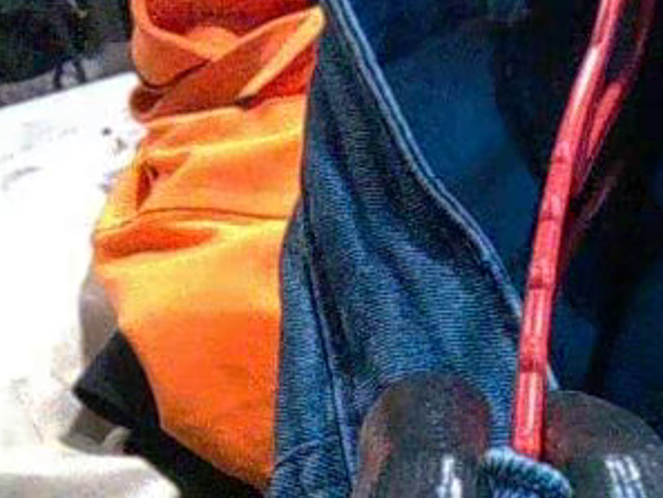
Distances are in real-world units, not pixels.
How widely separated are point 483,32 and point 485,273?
6.5 centimetres

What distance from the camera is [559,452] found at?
76mm

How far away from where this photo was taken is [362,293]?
0.142 metres

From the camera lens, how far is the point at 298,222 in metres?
0.169

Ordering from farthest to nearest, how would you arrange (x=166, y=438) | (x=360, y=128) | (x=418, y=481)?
(x=166, y=438) → (x=360, y=128) → (x=418, y=481)

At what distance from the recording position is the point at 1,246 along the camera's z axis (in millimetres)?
479

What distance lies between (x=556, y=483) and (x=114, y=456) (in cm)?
32.1

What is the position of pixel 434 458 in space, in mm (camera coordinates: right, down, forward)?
(8, 17, 71)

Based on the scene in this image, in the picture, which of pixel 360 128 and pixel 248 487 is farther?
pixel 248 487

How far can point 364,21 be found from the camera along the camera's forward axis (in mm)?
169

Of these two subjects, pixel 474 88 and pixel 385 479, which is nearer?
pixel 385 479

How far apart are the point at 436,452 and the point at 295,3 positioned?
48.9 cm

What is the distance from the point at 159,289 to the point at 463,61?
22.9cm

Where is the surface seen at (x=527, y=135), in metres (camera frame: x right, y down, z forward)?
(0.041, -0.023, 0.187)

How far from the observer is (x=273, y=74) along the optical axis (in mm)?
476

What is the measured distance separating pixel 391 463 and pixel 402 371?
0.061m

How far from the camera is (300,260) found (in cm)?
16.3

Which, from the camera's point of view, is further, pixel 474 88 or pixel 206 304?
pixel 206 304

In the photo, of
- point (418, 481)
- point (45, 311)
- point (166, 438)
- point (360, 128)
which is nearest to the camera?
point (418, 481)

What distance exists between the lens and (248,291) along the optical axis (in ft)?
1.236

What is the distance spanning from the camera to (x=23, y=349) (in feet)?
1.353

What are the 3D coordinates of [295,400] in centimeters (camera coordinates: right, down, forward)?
(-0.6, 2.6, 15.0)
